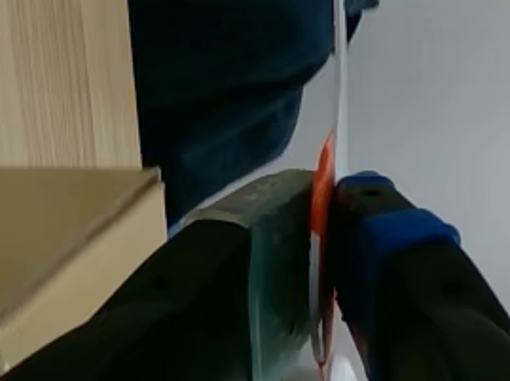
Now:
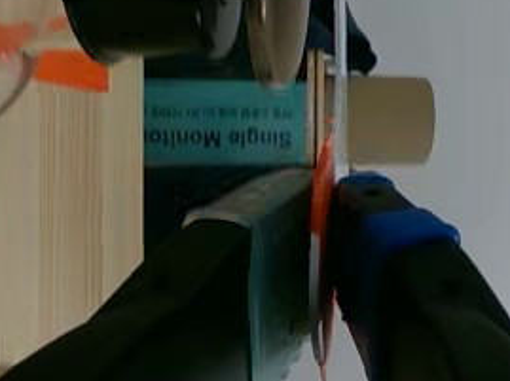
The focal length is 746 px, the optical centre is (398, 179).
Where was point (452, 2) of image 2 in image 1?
out of view
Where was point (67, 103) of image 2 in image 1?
out of view
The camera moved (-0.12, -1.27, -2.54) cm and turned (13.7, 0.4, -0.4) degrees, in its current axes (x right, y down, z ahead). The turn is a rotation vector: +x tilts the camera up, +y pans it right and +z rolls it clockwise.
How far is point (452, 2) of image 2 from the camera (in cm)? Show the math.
Match in image 1: out of view, so can't triangulate
Depth ≈ 103.9 cm
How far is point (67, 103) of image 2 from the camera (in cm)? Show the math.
Match in image 1: out of view, so can't triangulate
Depth ≈ 39.0 cm
